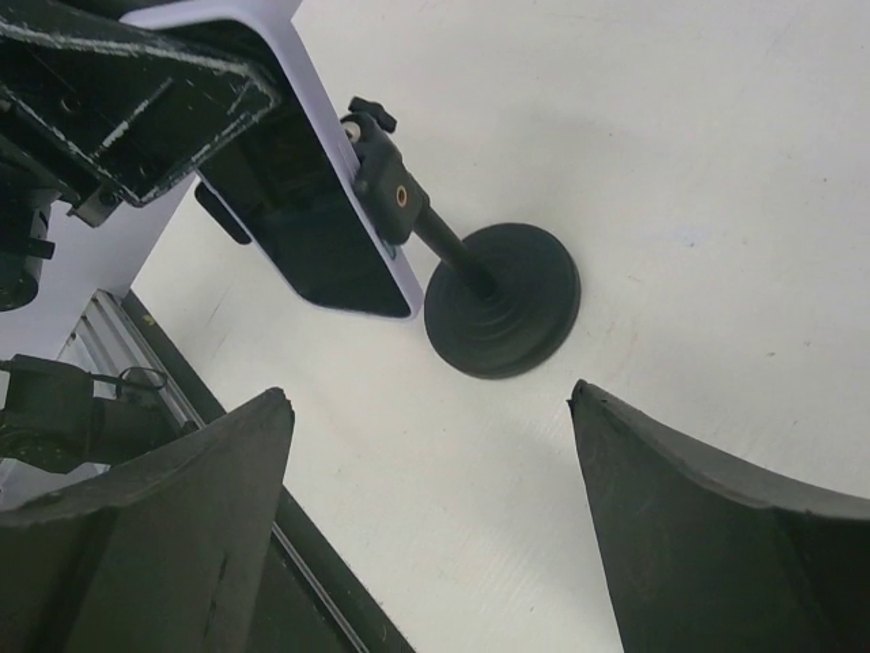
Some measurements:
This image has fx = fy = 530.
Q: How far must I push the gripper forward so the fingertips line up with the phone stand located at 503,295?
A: Estimated 166mm.
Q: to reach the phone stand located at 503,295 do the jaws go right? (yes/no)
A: yes
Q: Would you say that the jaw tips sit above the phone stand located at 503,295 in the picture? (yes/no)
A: No.
